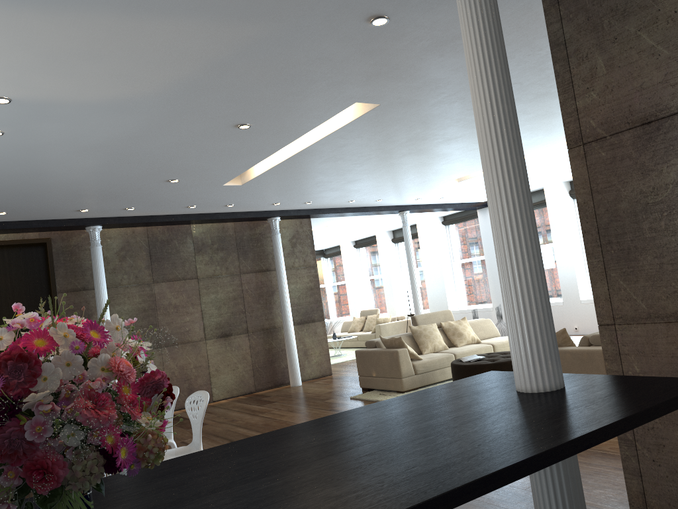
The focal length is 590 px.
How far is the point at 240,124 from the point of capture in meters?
5.14

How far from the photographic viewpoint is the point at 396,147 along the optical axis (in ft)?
22.3

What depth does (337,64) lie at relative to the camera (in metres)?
4.13

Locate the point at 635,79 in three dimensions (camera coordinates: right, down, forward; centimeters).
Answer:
(152, -89, 300)

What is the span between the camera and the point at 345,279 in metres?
17.9

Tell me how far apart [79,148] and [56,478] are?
4.54m

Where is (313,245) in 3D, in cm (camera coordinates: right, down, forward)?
(-47, -17, 1084)

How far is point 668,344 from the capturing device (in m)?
2.97

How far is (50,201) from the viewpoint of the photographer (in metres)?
7.04

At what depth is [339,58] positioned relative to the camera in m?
4.03

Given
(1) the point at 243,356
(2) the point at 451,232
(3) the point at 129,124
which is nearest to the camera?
(3) the point at 129,124

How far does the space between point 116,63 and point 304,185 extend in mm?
4720

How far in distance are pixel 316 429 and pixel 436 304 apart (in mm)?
12851

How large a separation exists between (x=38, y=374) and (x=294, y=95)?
3704 mm

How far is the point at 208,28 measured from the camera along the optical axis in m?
3.35

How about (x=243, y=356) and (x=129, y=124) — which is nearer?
(x=129, y=124)

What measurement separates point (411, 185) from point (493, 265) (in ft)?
14.5

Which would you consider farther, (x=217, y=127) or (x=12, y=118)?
(x=217, y=127)

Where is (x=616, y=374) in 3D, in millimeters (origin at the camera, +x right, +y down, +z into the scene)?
(1521, 655, 3216)

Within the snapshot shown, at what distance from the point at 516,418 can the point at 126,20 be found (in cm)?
276

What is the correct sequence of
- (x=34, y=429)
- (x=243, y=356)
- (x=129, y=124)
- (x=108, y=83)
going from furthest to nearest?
(x=243, y=356) > (x=129, y=124) > (x=108, y=83) > (x=34, y=429)

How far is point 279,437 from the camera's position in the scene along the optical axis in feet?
6.62

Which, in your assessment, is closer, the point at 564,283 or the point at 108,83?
the point at 108,83
